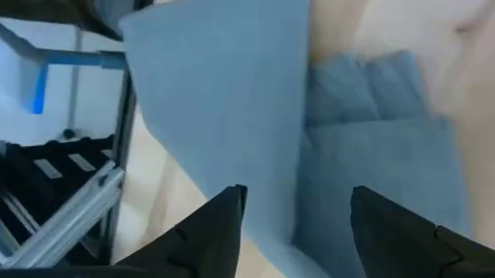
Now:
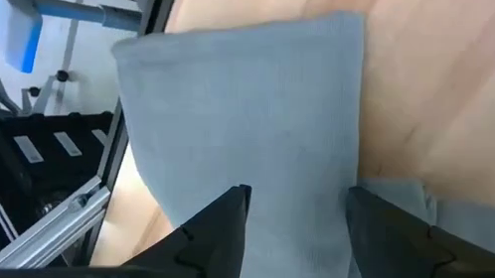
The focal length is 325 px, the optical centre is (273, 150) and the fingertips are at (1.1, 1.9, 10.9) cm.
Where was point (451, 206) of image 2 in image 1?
[378, 65]
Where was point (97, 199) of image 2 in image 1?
[113, 178]
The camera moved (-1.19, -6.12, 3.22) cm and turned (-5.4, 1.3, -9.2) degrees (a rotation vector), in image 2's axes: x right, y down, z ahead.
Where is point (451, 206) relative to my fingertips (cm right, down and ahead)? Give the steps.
Match in image 1: (378, 65)
Lens distortion: small
Corrected for the turn = (378, 65) rotated by (5.4, -1.3, 9.2) degrees = (388, 50)
Shift in y = 50 − 206 = -156 px
Pixels from centre = 50 − 150 = -100 px
Depth = (focal length × move down − pixels from centre × move ahead) / shift = (325 × (-6.12) − (-100) × 3.22) / (-156) = (-1989 − (-322)) / (-156) = -1667 / (-156) = 10.7 cm
Right of the camera = (x − centre x) × depth / focal length = (451 − 273) × 10.7 / 325 = 5.9 cm
Down from the camera = (y − centre y) × depth / focal length = (206 − 150) × 10.7 / 325 = 1.8 cm
From the fingertips = (right, down, depth) − fingertips = (5.9, 1.8, 10.7) − (1.1, 1.9, 10.9) = (4.8, -0.1, -0.2) cm
Would closing now pinch that exact spot? maybe
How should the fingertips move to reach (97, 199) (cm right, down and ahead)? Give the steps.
Match in image 1: (113, 178)
Lens distortion: small
Corrected for the turn = (113, 178) rotated by (5.4, -1.3, 9.2) degrees = (104, 121)
Shift in y = 121 − 199 = -78 px
Pixels from centre = 121 − 150 = -29 px
Depth = (focal length × move down − pixels from centre × move ahead) / shift = (325 × (-6.12) − (-29) × 3.22) / (-78) = (-1989 − (-93.38)) / (-78) = -1895.62 / (-78) = 24.3 cm
Right of the camera = (x − centre x) × depth / focal length = (97 − 273) × 24.3 / 325 = -13.2 cm
Down from the camera = (y − centre y) × depth / focal length = (199 − 150) × 24.3 / 325 = 3.7 cm
From the fingertips = (right, down, depth) − fingertips = (-13.2, 3.7, 24.3) − (1.1, 1.9, 10.9) = (-14.3, 1.8, 13.4) cm
Would closing now pinch that exact spot? no
